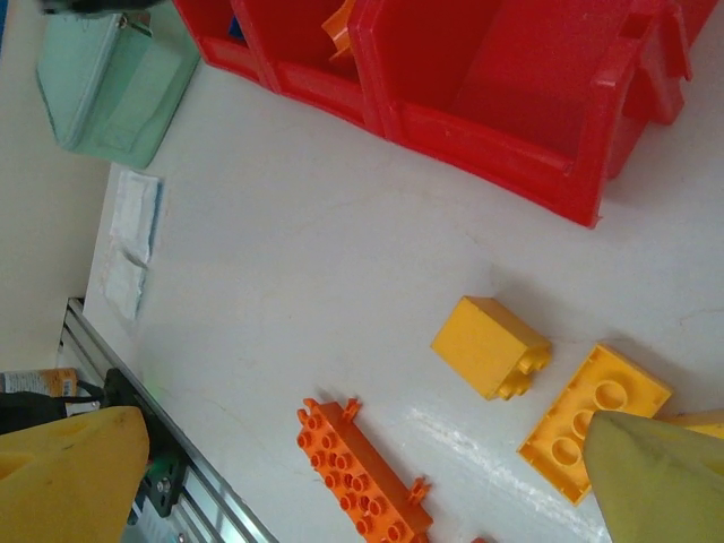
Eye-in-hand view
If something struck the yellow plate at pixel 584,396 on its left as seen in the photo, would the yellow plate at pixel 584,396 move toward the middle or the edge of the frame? the edge
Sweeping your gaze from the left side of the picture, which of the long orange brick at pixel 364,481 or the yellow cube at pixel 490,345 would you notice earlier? the long orange brick
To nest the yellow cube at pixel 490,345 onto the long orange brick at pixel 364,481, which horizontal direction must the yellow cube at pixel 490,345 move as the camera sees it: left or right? left
